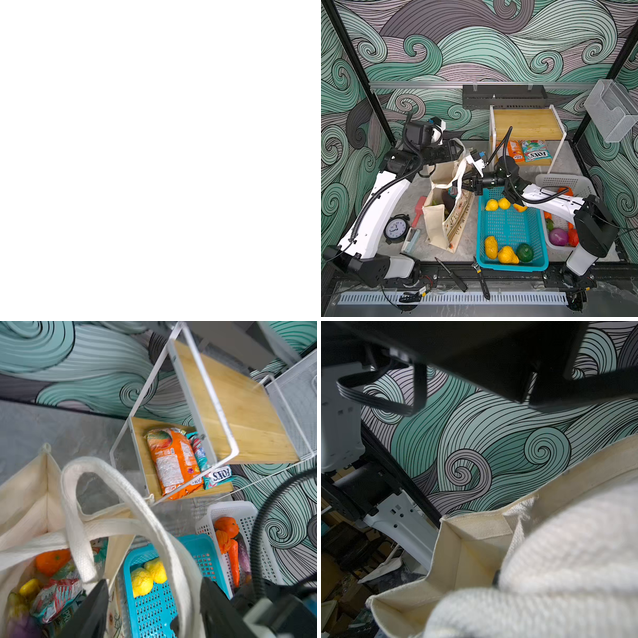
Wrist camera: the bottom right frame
Query: From the camera's point of view, which is nearer: the spot at <476, 473> or the spot at <558, 456>?
A. the spot at <476, 473> B. the spot at <558, 456>
Result: B
Query: For the spot at <549, 459> and the spot at <515, 393>, whose distance to the camera is larger?
A. the spot at <515, 393> B. the spot at <549, 459>
Result: B
Query: distance from the spot at <476, 473> to the spot at <558, 456>?
A. 43 in B. 11 in C. 22 in D. 84 in
Result: B
Query: Camera-wise, the spot at <475, 380> or the spot at <584, 448>, which is closer?
A. the spot at <584, 448> B. the spot at <475, 380>
Result: B
Query: Estimate how far from the lens the spot at <391, 435> is.
A. 26 in B. 43 in
Result: A
Query: Judging from the image, how far is the spot at <549, 459> from the spot at <515, 393>?
A. 20 in B. 33 in
Result: A
